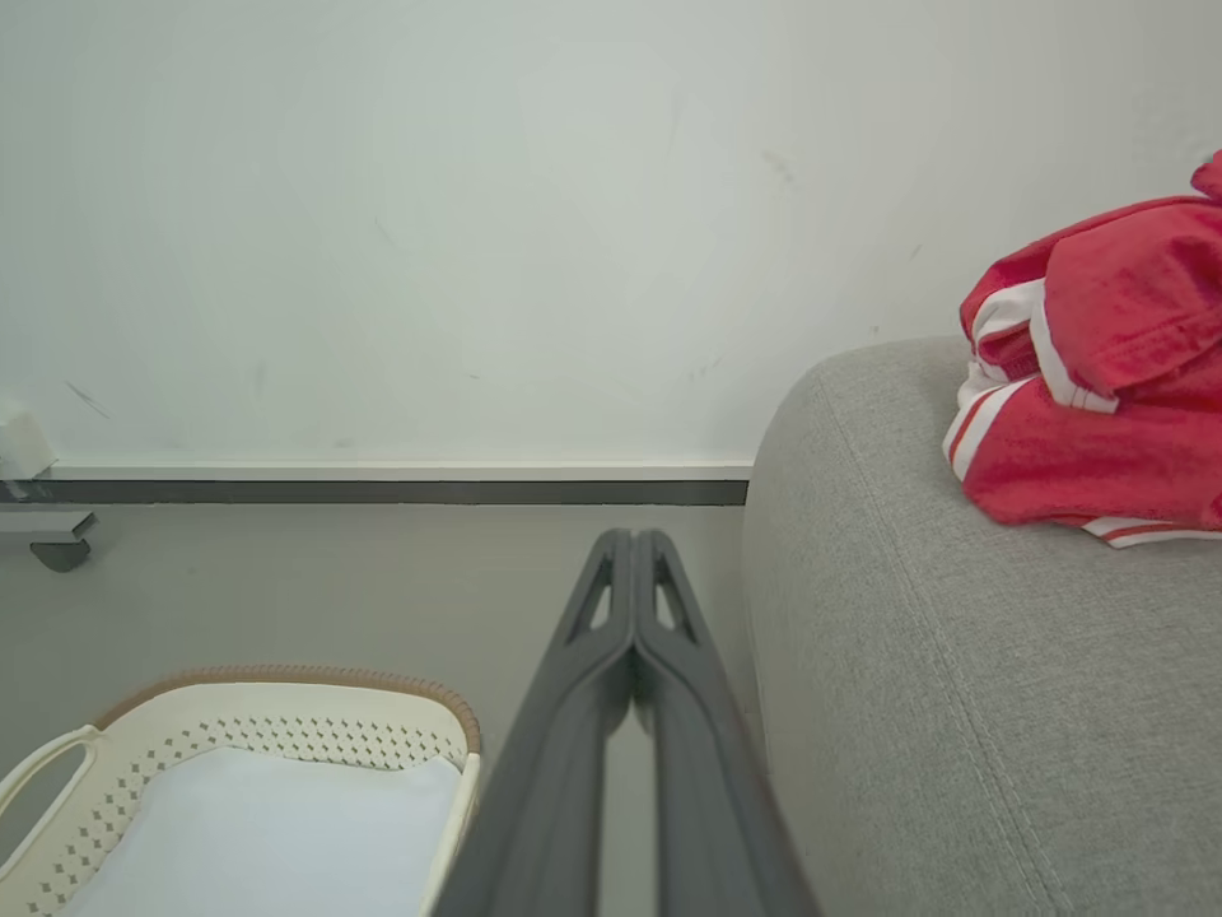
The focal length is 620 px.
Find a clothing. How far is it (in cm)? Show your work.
Pixel: (1176, 368)
Edge pixels: (1192, 196), (1219, 536)
Span in pixels = √((1219 − 1192)² + (536 − 196)²) = 341 px
Physical span ≈ 13.9 cm
Depth = focal length × physical span ÷ span in pixels = 620 × 13.9 ÷ 341 = 25.3 cm
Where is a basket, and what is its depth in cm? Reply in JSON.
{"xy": [274, 713], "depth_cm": 49.3}
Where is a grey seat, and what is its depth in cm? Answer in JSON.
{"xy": [1036, 713], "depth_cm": 22.3}
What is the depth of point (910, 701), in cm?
26.0
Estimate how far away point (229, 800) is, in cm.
48.6
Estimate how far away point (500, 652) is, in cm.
68.1
